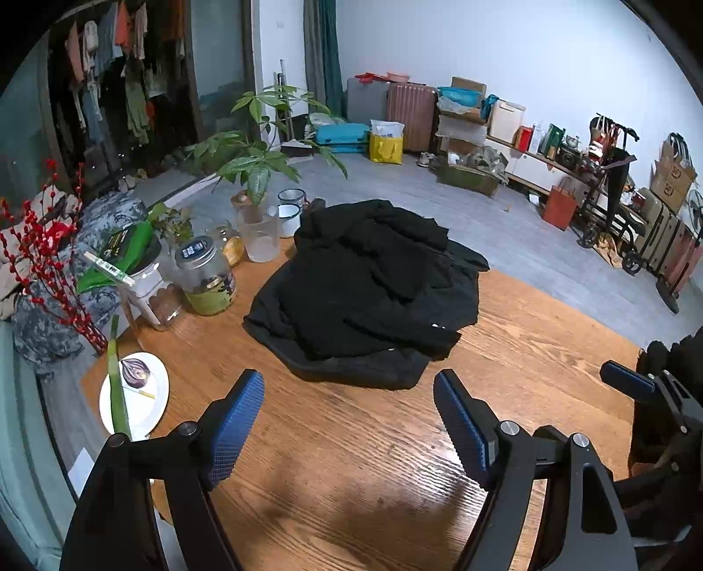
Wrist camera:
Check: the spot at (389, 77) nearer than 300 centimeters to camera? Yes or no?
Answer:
yes
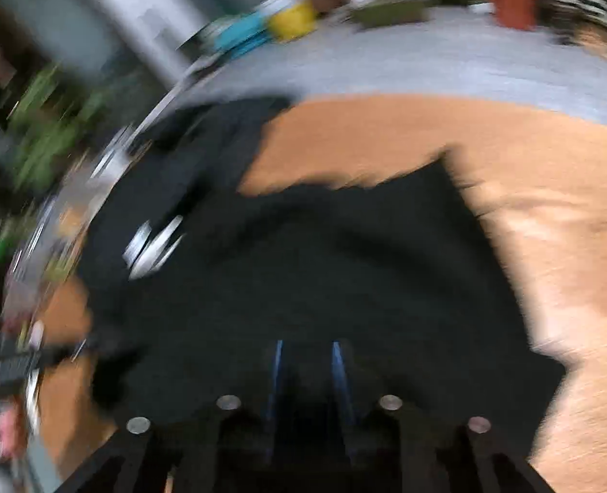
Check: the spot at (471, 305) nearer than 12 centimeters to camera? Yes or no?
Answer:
no
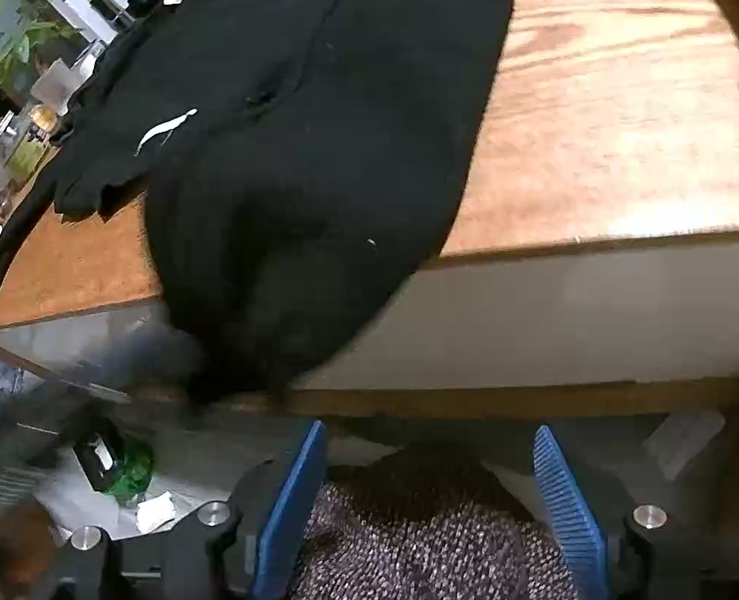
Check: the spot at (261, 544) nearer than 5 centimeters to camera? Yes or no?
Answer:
no
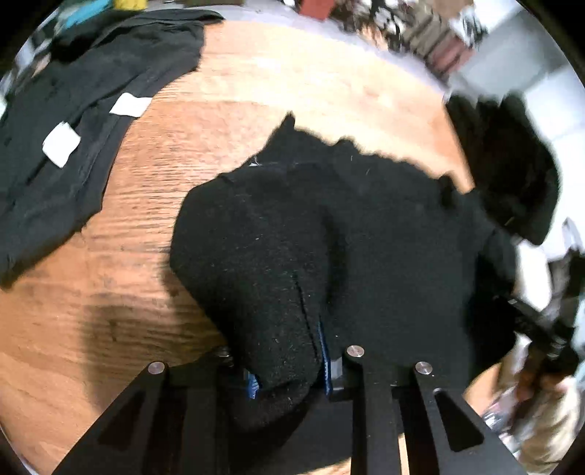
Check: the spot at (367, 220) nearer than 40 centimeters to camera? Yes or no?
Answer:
yes
